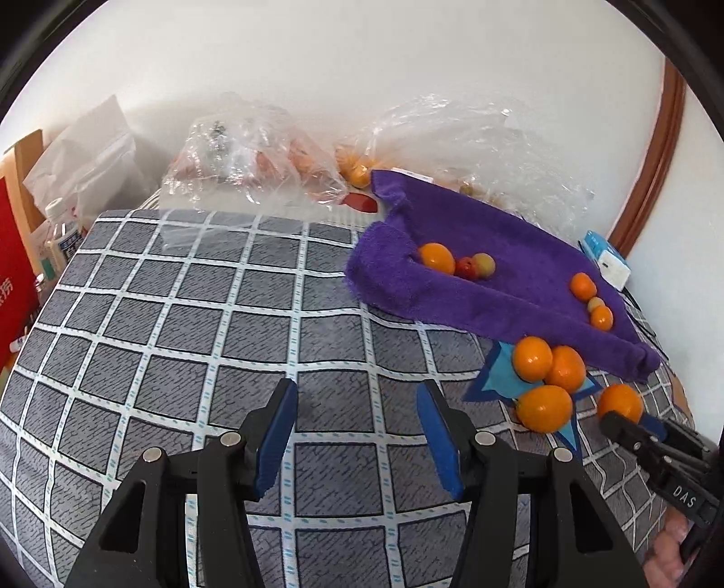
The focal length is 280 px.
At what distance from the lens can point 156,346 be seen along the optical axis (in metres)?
0.126

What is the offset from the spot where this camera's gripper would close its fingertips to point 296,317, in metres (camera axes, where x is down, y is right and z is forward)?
(-0.033, -0.036, 0.034)

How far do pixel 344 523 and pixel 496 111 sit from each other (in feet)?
1.420

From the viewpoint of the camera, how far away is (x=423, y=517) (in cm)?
9.8

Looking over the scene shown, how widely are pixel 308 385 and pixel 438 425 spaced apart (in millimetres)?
71

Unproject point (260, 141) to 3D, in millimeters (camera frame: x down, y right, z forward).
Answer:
(-182, -102, 240)

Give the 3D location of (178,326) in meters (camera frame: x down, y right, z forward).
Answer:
(0.007, -0.105, 0.138)

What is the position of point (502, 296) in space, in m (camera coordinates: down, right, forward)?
(-0.012, 0.098, 0.171)

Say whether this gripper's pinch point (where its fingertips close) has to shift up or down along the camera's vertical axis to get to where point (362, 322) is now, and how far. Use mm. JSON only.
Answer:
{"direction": "up", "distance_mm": 30}

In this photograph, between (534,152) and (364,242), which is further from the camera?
(534,152)

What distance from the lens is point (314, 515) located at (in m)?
0.092

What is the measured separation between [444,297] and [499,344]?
6.3 centimetres

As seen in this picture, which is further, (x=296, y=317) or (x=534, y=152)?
(x=534, y=152)

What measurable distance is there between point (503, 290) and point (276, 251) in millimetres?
203

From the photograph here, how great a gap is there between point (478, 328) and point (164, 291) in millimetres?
217

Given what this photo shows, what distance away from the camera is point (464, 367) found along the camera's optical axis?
16.6 cm

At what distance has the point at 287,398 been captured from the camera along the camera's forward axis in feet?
0.326

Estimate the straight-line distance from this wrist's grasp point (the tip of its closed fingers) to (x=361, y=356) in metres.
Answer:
0.024

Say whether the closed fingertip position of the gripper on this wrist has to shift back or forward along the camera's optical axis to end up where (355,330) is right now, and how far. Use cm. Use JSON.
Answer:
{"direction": "forward", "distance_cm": 3.2}

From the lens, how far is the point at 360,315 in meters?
0.169

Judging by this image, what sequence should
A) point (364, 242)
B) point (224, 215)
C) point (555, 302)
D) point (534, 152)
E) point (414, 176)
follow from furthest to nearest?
point (534, 152), point (414, 176), point (555, 302), point (224, 215), point (364, 242)

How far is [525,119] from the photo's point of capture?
13.20 inches

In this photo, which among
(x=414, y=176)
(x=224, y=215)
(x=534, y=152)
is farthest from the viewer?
(x=534, y=152)

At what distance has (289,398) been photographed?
10.1 centimetres

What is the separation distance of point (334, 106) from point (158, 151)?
32.3cm

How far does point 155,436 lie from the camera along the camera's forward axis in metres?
0.095

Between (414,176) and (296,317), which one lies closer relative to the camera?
(296,317)
